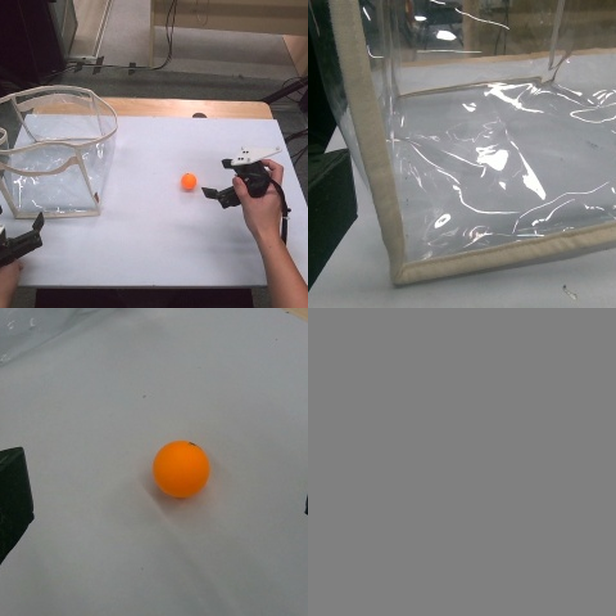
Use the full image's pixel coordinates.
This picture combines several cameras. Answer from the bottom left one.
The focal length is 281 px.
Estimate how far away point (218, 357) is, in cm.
29.2
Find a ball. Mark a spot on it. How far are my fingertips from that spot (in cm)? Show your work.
Where the fingertips would meet: pixel (171, 477), depth ≈ 11.2 cm
Ball: pixel (182, 466), depth ≈ 18.6 cm
Ahead = object depth - fingertip depth = 18.6 - 11.2 = 7.4 cm
Right of the fingertips ≈ 1.3 cm
Down from the fingertips ≈ -0.3 cm
Total distance = √(ahead² + right² + down²) = √(7.4² + 1.3² + (-0.3)²) = 7.5 cm
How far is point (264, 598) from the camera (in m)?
0.17
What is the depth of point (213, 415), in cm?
25.2
